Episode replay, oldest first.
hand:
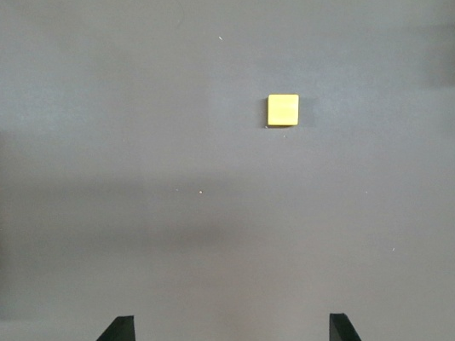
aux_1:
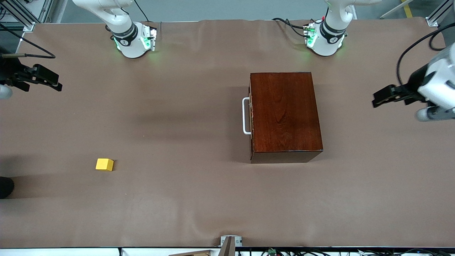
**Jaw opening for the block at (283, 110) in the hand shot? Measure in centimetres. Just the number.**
5.4

